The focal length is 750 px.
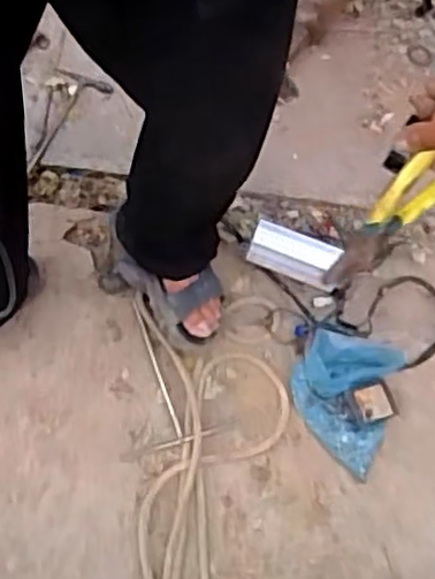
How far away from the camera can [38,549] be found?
40.83 inches

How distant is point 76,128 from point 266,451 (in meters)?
0.63

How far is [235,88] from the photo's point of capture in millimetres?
686

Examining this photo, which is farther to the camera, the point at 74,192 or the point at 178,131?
the point at 74,192

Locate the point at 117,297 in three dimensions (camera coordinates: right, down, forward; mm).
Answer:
(-158, 12, 1189)

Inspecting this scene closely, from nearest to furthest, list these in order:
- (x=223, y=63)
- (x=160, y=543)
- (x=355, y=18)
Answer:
1. (x=223, y=63)
2. (x=160, y=543)
3. (x=355, y=18)

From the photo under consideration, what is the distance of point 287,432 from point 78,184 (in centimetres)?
53.8

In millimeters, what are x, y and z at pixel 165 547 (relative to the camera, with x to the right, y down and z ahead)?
(-73, 347, 1055)

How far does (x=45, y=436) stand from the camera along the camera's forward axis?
1094 mm

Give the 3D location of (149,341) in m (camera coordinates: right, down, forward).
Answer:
(-0.106, 0.079, 1.166)

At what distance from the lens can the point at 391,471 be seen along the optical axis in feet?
3.77

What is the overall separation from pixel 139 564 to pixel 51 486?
0.16 m

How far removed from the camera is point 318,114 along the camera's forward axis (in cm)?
139.4

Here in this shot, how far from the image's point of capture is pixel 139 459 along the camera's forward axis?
1101mm

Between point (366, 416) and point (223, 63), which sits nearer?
point (223, 63)

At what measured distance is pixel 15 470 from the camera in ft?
3.52

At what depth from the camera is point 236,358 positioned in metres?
1.18

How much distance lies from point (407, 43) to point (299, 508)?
3.001 feet

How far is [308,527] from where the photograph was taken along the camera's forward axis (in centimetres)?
110.4

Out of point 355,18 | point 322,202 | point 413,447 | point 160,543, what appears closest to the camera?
point 160,543

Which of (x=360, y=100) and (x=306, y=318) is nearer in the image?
(x=306, y=318)

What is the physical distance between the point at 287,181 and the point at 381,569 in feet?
2.05

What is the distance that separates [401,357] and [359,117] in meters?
0.47
